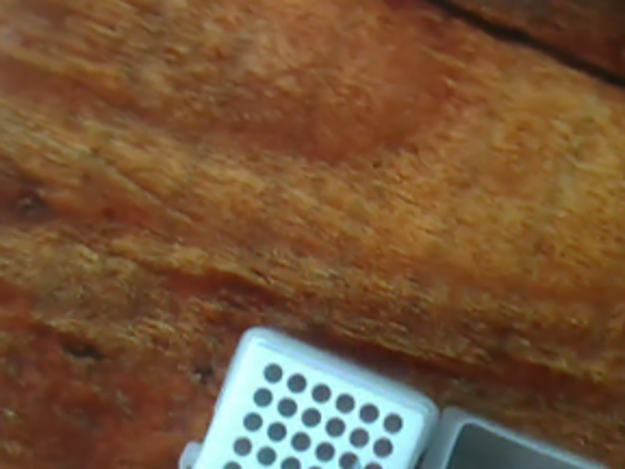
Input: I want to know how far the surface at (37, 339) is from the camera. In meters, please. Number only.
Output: 0.457
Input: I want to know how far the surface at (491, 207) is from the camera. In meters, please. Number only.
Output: 0.450
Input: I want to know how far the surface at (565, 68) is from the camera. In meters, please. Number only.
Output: 0.450
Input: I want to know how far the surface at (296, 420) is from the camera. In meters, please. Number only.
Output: 0.394
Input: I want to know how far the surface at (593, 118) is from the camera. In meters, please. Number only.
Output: 0.449
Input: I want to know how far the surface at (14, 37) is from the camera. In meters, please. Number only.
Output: 0.460
